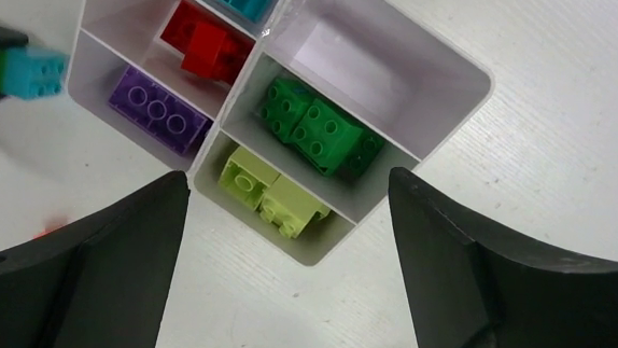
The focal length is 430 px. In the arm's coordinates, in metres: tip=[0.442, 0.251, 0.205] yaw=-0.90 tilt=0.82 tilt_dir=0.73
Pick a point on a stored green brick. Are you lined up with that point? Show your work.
Stored green brick: at (290, 207)
Where the gripper would land if it went straight down: (307, 144)
Offset right in the image: about -0.011 m
Offset up in the image: about -0.038 m
Image right, in the arm's axes = (cos(yaw), sin(yaw)) = (cos(-0.90), sin(-0.90)) = (0.622, -0.783)
Image up, in the arm's axes = (-sin(yaw), cos(yaw)) = (0.783, 0.622)
Move = offset right * image right + offset up * image up = -0.011 * (0.622, -0.783) + (-0.038) * (0.783, 0.622) = (-0.037, -0.015) m
Goal = tip + move = (0.442, 0.251) + (-0.037, -0.015) = (0.405, 0.236) m
Length of the move = sqrt((-0.037)^2 + (-0.015)^2) = 0.040 m
Lined up (within 0.02 m)? 0.040 >= 0.02, so no
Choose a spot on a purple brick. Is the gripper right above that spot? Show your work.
Purple brick: at (179, 126)
Where the gripper would land if it went straight down: (307, 144)
Offset right in the image: about -0.087 m
Offset up in the image: about 0.011 m
Image right, in the arm's axes = (cos(yaw), sin(yaw)) = (cos(-0.90), sin(-0.90)) = (0.622, -0.783)
Image up, in the arm's axes = (-sin(yaw), cos(yaw)) = (0.783, 0.622)
Move = offset right * image right + offset up * image up = -0.087 * (0.622, -0.783) + 0.011 * (0.783, 0.622) = (-0.046, 0.075) m
Goal = tip + move = (0.442, 0.251) + (-0.046, 0.075) = (0.396, 0.326) m
Length of the move = sqrt((-0.046)^2 + 0.075^2) = 0.088 m
Lined up (within 0.02 m)? 0.088 >= 0.02, so no
